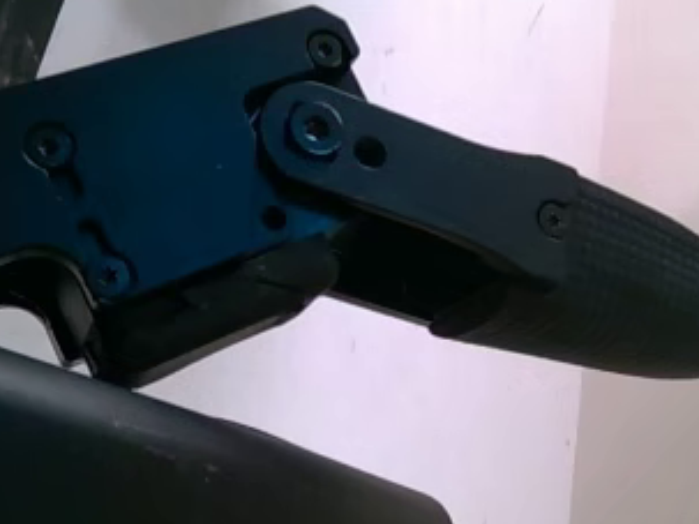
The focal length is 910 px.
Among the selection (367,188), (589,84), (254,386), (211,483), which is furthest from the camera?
(589,84)

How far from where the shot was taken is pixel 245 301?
8.8cm

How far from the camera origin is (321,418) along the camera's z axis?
311 mm

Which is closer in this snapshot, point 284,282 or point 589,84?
point 284,282

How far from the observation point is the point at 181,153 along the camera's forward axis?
0.087m

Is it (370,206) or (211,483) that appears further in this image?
(370,206)

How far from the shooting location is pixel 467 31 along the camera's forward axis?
43.3 cm

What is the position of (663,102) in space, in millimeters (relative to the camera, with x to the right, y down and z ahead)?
(223, -113, 637)

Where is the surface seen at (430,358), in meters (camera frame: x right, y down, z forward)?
(0.034, 0.041, 0.384)

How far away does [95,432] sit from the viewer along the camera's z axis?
63 mm

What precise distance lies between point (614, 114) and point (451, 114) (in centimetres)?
28.1

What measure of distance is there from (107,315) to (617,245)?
0.054 meters

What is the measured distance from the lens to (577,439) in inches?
22.26

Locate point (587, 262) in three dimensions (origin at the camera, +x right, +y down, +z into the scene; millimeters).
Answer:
(26, 0, 97)

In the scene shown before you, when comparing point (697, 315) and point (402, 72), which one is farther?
point (402, 72)

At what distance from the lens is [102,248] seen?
0.083 m

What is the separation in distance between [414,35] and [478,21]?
0.251ft

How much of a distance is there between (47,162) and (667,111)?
0.612 m

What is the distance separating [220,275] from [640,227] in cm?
4.7

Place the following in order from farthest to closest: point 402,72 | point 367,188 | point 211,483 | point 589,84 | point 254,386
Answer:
point 589,84 → point 402,72 → point 254,386 → point 367,188 → point 211,483

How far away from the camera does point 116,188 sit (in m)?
0.084

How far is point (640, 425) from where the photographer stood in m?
0.551

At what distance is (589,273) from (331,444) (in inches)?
9.05
